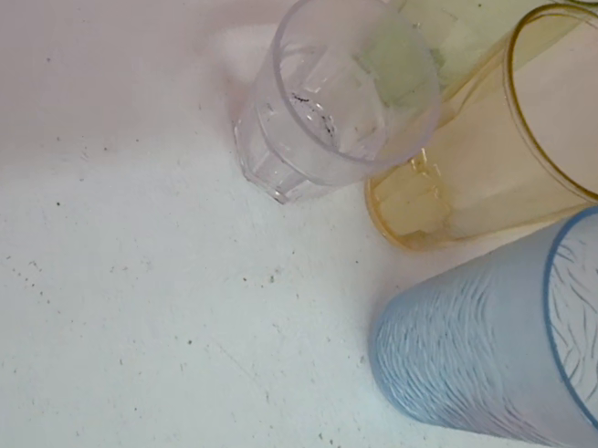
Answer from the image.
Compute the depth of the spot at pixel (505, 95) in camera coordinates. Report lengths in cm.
23.7 cm or so.

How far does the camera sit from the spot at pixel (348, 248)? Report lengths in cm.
That's 35.5 cm.

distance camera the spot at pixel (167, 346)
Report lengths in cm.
Somewhere near 30.3 cm.

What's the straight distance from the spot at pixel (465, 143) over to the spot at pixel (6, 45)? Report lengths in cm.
~23.3 cm

